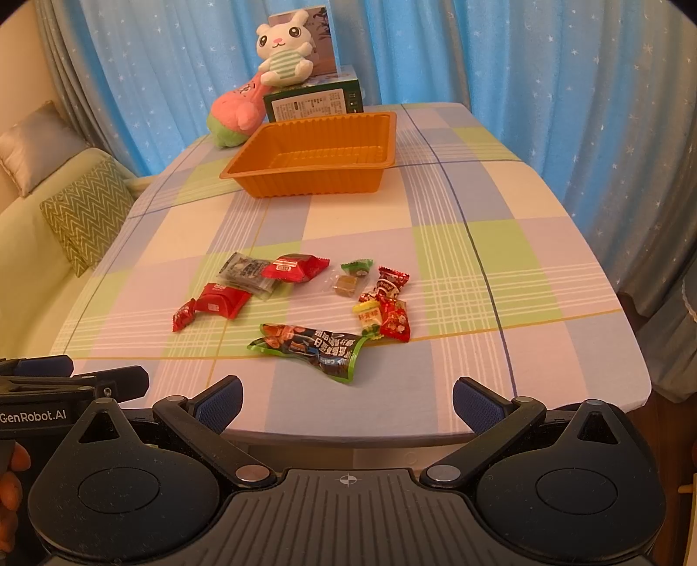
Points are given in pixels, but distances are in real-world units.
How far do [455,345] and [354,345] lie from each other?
0.095m

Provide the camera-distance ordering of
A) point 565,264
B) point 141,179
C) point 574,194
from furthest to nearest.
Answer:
point 141,179 → point 574,194 → point 565,264

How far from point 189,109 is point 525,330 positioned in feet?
4.380

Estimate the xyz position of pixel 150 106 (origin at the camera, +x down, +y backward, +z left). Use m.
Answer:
(-0.835, -1.025, 0.845)

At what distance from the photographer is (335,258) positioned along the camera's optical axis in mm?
395

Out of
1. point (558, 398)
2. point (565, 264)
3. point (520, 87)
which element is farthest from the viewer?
point (520, 87)

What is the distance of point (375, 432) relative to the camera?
25.2cm

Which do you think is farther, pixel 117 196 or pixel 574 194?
pixel 117 196

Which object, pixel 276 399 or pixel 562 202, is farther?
pixel 562 202

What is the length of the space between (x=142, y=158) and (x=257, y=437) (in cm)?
157.9

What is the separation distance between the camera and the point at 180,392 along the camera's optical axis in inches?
11.77

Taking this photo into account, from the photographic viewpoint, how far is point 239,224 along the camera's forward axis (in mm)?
479

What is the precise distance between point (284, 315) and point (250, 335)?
0.043 meters

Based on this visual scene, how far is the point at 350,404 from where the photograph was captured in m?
0.272

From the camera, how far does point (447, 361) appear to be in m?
0.284

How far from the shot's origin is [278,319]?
34.5cm

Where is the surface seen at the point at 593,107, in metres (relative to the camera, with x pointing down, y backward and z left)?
(-0.580, -0.638, -0.736)

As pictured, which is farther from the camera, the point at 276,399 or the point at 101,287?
the point at 101,287

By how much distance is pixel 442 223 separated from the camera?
411mm

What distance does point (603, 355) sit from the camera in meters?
0.251

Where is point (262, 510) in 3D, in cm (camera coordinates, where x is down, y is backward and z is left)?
(3.6, -4.6, 1.5)

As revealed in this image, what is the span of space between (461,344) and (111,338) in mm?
438

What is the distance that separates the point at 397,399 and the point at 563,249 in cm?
28.9
